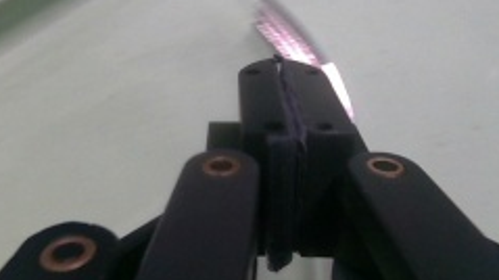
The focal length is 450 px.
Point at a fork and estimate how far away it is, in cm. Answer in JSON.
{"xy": [295, 42], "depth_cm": 13.6}
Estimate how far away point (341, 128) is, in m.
0.082
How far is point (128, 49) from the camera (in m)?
0.124
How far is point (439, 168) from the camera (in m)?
0.140
